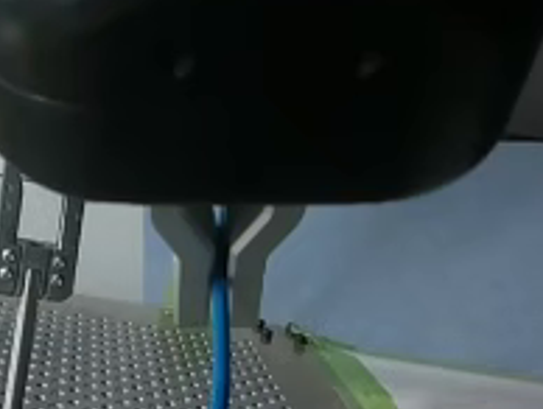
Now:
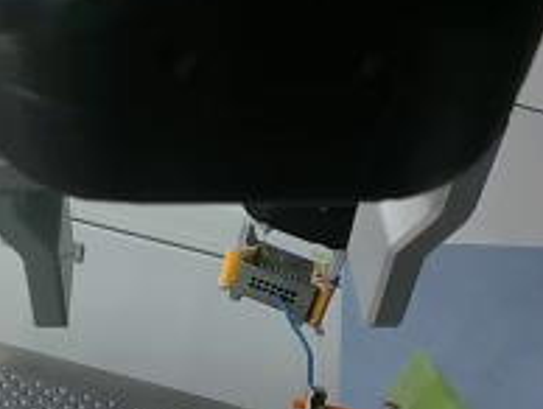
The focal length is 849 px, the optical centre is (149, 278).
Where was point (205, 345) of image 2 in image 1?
hidden
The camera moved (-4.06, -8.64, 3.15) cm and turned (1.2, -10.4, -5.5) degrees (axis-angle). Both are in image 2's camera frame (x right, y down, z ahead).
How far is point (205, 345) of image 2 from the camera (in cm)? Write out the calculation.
Match in image 1: hidden, so can't triangulate
Estimated depth ≈ 117.0 cm
